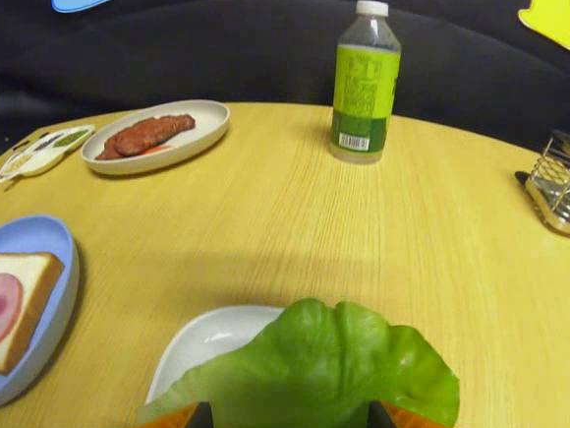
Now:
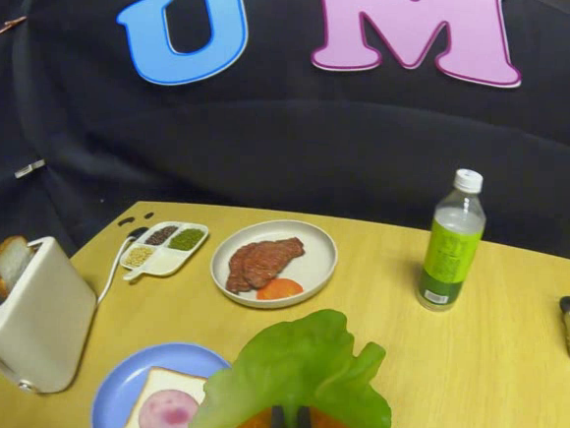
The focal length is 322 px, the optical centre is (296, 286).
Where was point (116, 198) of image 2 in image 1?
[18, 132]
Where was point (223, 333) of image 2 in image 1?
[82, 207]
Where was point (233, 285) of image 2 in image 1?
[102, 157]
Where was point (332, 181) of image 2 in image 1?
[234, 69]
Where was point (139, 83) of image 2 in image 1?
[51, 16]
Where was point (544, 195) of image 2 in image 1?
[481, 82]
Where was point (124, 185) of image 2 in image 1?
[27, 119]
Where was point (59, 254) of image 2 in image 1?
out of view
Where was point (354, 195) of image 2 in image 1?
[259, 82]
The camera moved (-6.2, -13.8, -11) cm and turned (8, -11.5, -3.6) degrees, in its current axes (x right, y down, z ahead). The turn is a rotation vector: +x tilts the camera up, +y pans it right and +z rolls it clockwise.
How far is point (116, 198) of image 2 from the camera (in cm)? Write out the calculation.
In image 1: (18, 132)
Lens distortion: too large to triangulate
Depth by eye ≈ 87.5 cm
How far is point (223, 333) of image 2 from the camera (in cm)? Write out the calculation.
In image 1: (82, 207)
Lens distortion: too large to triangulate
Depth by eye ≈ 44.1 cm
